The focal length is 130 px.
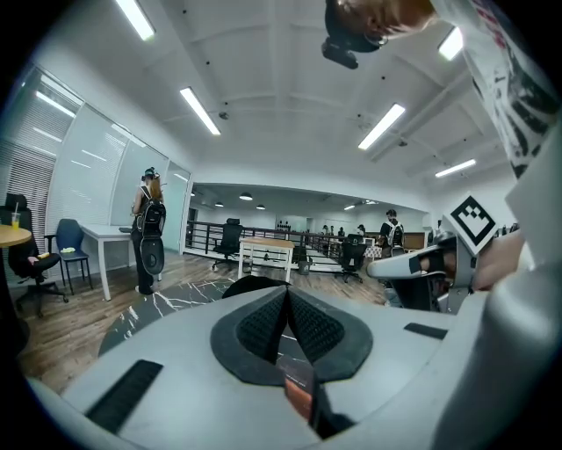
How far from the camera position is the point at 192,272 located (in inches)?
84.13

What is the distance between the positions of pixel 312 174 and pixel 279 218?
186.3cm

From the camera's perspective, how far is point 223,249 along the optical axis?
9.080 ft

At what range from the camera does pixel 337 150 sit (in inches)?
125.68

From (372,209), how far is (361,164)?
1.993 metres

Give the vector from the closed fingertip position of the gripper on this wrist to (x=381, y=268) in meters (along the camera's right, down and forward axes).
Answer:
(0.125, 0.009, 0.042)

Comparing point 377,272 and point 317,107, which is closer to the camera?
point 377,272

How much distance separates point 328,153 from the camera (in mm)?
3204

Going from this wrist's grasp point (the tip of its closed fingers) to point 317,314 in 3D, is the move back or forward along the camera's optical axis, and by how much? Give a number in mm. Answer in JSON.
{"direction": "back", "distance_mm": 38}

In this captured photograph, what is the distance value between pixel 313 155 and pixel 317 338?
3.730 m

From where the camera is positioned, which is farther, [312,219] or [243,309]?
[312,219]

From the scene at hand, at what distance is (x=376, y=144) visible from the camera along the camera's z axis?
282.1 centimetres

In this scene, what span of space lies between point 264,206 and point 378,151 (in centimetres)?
384.2

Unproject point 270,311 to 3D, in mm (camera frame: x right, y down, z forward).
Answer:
(-9, 63, 84)

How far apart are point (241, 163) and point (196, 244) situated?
279.6 cm

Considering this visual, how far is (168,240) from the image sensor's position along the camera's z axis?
2864 millimetres

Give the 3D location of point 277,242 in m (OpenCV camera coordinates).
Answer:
(-0.127, 0.404, 2.708)

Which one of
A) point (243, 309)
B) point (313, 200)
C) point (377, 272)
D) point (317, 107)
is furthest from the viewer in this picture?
point (313, 200)

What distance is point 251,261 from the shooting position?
3.038 m

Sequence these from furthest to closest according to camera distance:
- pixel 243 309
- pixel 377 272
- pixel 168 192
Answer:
pixel 168 192, pixel 377 272, pixel 243 309

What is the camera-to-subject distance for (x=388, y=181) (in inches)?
127.15

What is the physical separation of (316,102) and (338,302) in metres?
3.377

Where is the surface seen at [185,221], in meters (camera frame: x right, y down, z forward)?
(-2.759, -0.043, 3.221)

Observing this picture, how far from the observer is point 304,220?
4494 mm

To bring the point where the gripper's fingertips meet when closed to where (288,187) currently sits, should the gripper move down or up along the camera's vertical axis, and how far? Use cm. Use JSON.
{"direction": "up", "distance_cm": 94.3}

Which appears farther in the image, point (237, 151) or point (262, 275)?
point (237, 151)

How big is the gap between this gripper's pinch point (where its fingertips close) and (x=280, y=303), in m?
0.021
